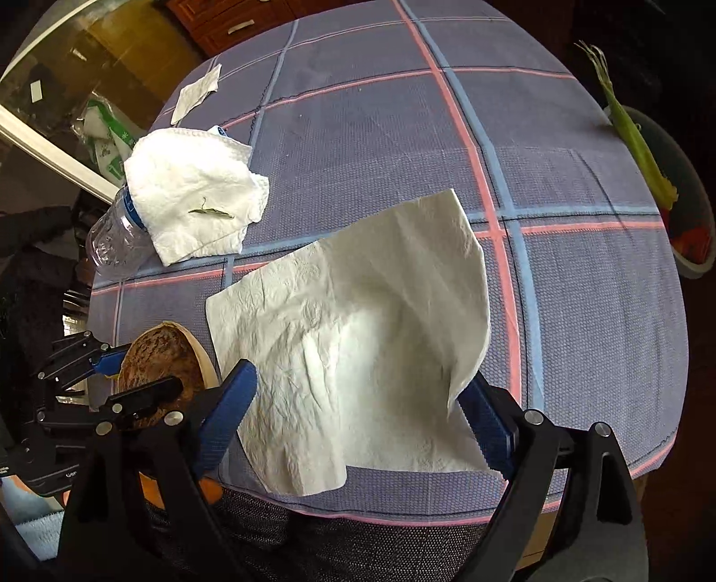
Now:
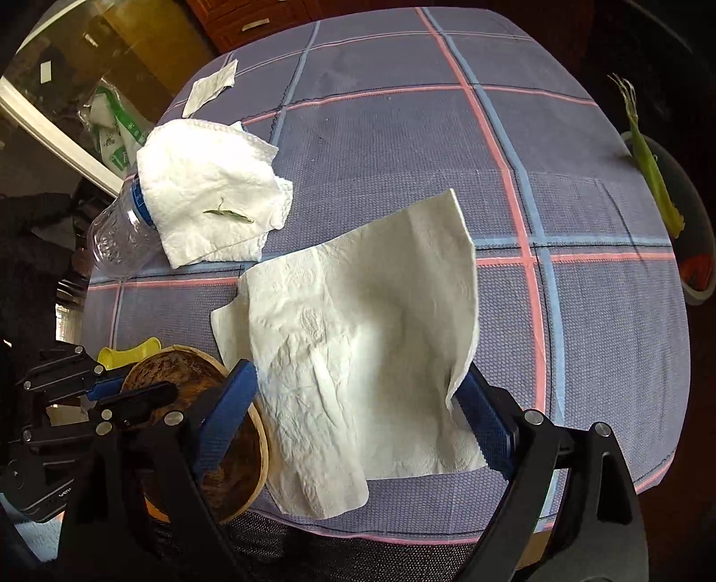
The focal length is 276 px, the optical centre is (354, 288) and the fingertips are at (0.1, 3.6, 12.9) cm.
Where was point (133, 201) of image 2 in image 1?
[125, 207]
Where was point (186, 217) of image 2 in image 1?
[173, 218]
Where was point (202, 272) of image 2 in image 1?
[192, 267]
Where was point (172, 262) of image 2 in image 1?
[163, 260]
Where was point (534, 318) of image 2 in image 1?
[504, 291]
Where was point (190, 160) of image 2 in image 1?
[173, 165]
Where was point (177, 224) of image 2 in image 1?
[165, 225]
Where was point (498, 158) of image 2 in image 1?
[465, 136]
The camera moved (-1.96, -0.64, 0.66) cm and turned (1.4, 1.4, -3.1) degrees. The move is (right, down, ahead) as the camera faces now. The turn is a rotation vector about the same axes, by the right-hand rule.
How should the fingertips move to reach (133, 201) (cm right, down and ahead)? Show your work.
In image 1: (125, 207)
Lens distortion: too large to triangulate
Depth ≈ 13.6 cm
Right of the camera ≈ -15.1 cm
Down from the camera ≈ -6.0 cm
Offset = (right, down, depth) - fingertips = (-15.1, -6.0, 13.6) - (0.1, 3.6, 12.9) = (-15.2, -9.6, 0.7) cm
Between the fingers? no
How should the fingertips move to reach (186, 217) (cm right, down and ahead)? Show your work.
In image 1: (173, 218)
Lens distortion: too large to triangulate
Depth ≈ 15.0 cm
Right of the camera ≈ -10.9 cm
Down from the camera ≈ -4.6 cm
Offset = (right, down, depth) - fingertips = (-10.9, -4.6, 15.0) - (0.1, 3.6, 12.9) = (-11.0, -8.2, 2.1) cm
Between the fingers? no
